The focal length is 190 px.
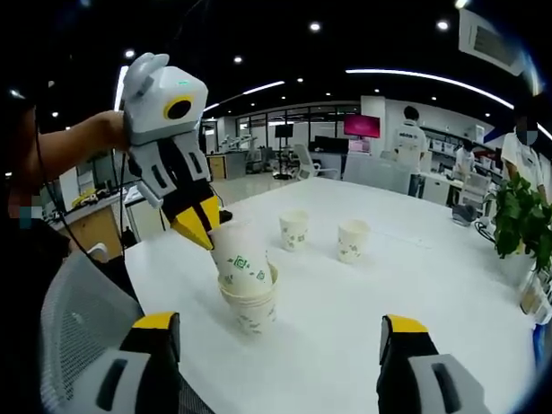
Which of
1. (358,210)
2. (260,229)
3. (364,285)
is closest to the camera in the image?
(364,285)

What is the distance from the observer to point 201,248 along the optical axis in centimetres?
46.4

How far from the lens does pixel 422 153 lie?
1.802m

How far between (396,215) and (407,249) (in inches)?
10.31

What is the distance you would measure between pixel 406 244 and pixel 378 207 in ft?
1.053

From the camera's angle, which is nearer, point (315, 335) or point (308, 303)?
point (315, 335)

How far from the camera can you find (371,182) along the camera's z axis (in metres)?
1.079

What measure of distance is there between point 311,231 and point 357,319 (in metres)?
0.318

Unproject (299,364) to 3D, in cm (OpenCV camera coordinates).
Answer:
(3.0, 20.1, 17.9)

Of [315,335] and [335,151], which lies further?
[335,151]

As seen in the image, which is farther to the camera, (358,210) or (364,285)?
(358,210)

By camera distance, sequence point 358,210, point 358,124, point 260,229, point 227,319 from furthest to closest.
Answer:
point 358,124
point 358,210
point 260,229
point 227,319

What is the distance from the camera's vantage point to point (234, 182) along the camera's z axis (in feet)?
15.644

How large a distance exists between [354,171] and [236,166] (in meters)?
4.444

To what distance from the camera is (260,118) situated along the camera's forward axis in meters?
5.728

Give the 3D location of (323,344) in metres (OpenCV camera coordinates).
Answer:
(0.067, 0.190, 0.206)

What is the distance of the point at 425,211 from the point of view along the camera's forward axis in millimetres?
692

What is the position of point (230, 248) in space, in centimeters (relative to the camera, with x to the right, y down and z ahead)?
(-4.4, 3.9, 17.3)

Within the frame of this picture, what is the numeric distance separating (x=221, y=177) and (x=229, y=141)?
1250 mm

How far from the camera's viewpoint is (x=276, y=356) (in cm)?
19.1

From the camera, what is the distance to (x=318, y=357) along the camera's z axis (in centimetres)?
18.6

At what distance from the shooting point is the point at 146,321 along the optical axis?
7.1 centimetres

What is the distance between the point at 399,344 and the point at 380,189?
116.3 centimetres
